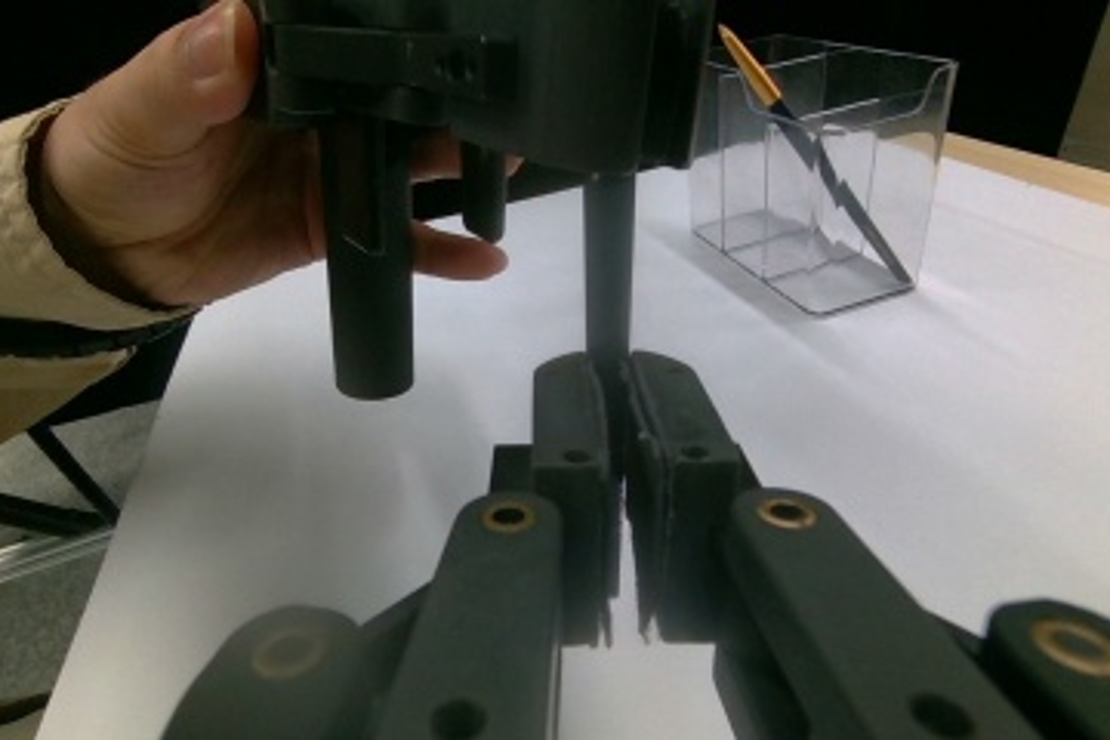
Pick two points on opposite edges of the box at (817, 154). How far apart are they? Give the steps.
Actual span ≈ 12.6 cm
Opposite edges: (795, 301), (834, 45)
Span in the image = √((834 − 795)² + (301 − 45)²) = 259 px
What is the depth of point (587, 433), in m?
0.081
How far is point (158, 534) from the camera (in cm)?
25.1
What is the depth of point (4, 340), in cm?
20.9
